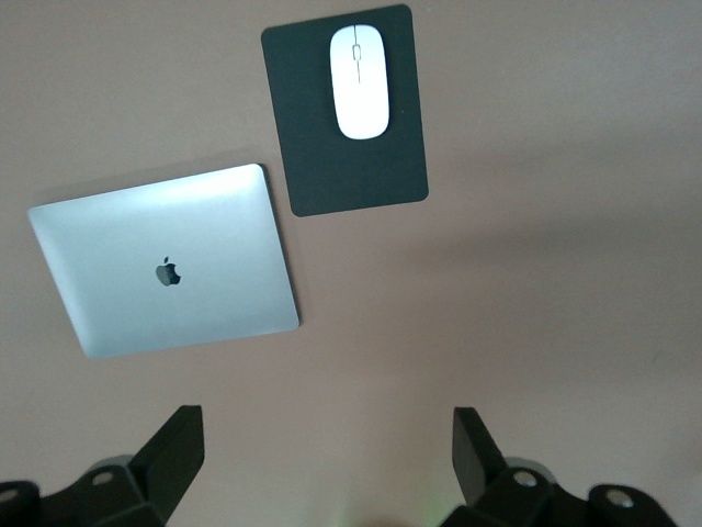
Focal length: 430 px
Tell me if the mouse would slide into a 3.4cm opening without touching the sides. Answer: no
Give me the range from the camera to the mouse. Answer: 44cm
